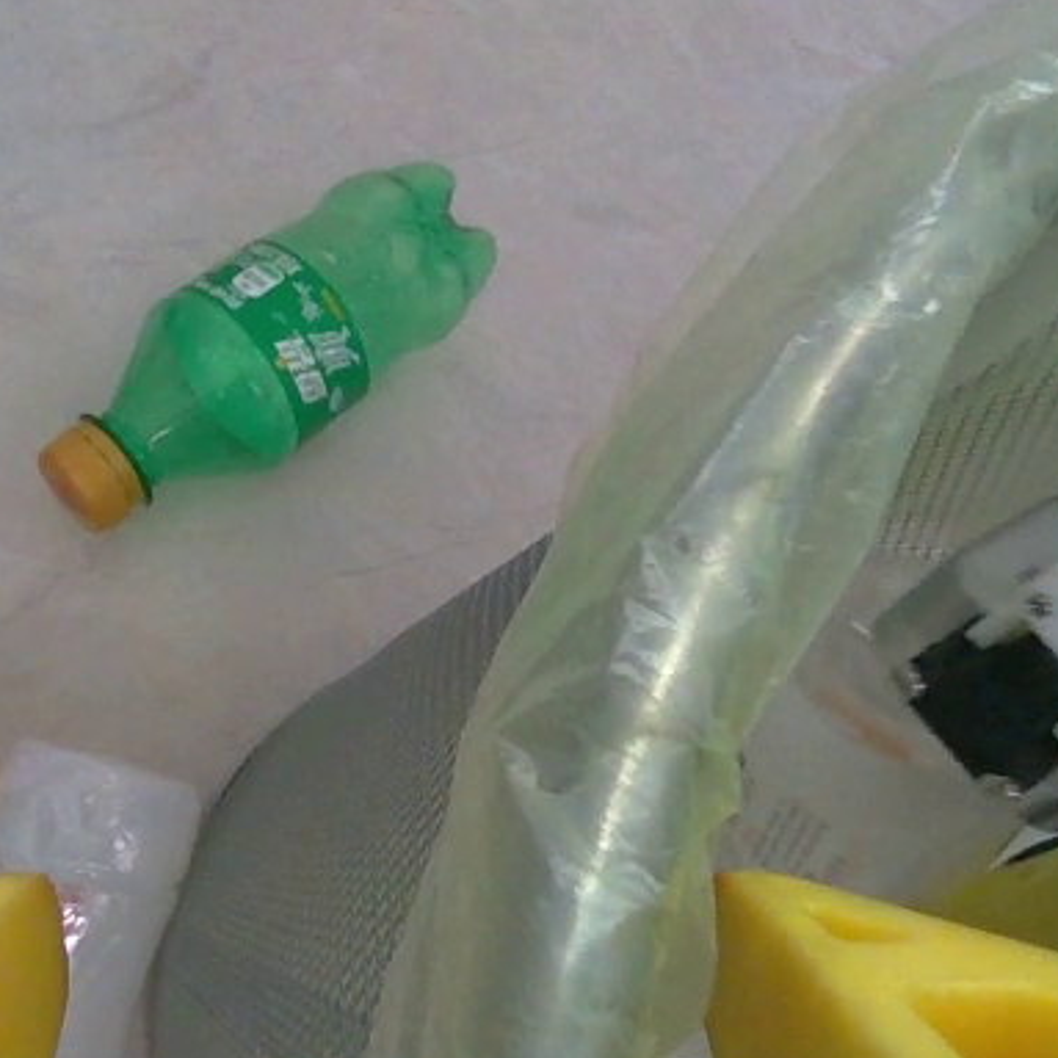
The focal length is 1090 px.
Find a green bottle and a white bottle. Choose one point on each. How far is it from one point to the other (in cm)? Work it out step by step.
Green bottle: at (274, 341), depth ≈ 31.3 cm
White bottle: at (98, 824), depth ≈ 31.4 cm
Gap across the image ≈ 14.9 cm
Depth gap = 31.4 − 31.3 = 0.1 cm
Distance = √(gap across the image² + depth gap²) = √(14.9² + 0.1²) = 14.9 cm
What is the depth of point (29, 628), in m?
0.328
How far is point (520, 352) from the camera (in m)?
0.413
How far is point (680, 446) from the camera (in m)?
0.076
